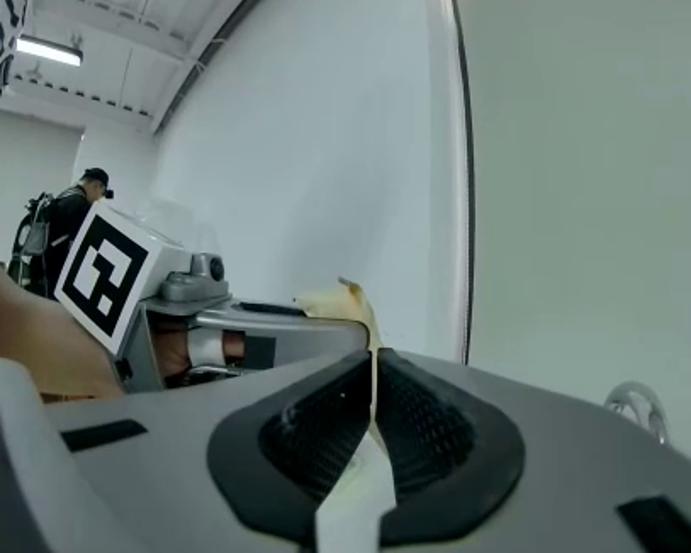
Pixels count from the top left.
depth at the spot at (x=437, y=5) (cm):
37.7
the spot at (x=420, y=246) distance from viewpoint (cm):
38.6
the spot at (x=292, y=231) camera depth (cm):
60.8
nearer the camera, the spot at (x=214, y=126) or the spot at (x=260, y=385):
spot at (x=260, y=385)
the spot at (x=532, y=214) depth (from camera) (cm):
39.4
